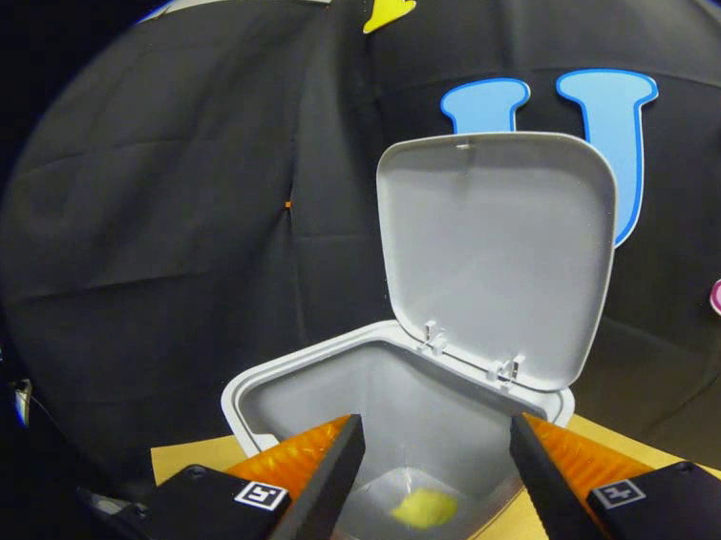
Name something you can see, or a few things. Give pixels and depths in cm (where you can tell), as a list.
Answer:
- lid (498, 249): 19.6 cm
- garbage bin (312, 384): 27.8 cm
- crumpled paper (423, 508)

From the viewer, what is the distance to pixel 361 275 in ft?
2.25

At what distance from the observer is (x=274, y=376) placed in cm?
24.1

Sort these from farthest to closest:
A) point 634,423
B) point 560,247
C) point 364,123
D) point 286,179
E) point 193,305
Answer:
point 193,305
point 286,179
point 364,123
point 634,423
point 560,247

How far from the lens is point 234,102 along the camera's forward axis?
65.3 centimetres

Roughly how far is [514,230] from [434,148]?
94mm

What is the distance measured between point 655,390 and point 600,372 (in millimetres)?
107

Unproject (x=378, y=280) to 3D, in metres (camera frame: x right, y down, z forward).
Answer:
(0.039, 0.027, 0.669)

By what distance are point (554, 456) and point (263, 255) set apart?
76.6 cm

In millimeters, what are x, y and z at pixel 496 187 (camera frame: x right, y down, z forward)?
(87, -65, 183)

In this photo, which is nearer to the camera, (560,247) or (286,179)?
(560,247)

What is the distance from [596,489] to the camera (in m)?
0.04

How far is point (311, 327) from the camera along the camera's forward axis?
797 mm

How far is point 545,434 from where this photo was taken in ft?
0.32

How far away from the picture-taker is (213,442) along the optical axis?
450 mm

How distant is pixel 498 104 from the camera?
33.3 cm

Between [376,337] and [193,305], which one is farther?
[193,305]

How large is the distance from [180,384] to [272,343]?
40.8cm
